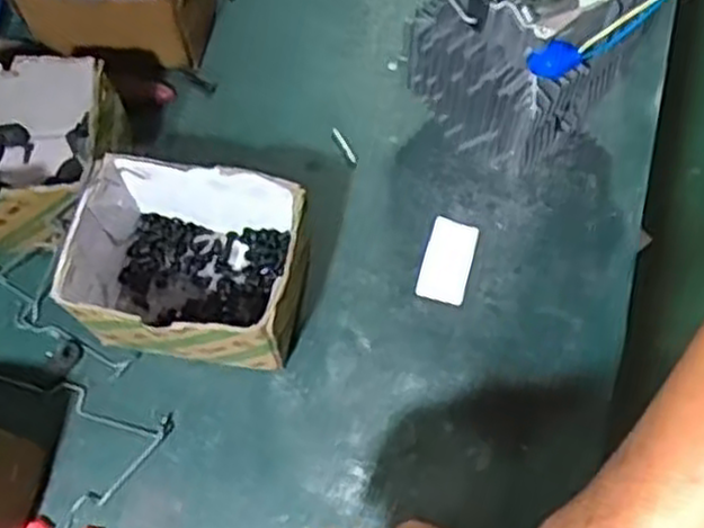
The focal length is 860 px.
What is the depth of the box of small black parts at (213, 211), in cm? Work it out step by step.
Edges: (63, 239), (304, 283)
Real span ≈ 16.9 cm
Span in the image = √((304 - 63)² + (283 - 239)²) = 245 px
Depth = focal length · real span / span in the image = 860 · 16.9 / 245 = 59.3 cm
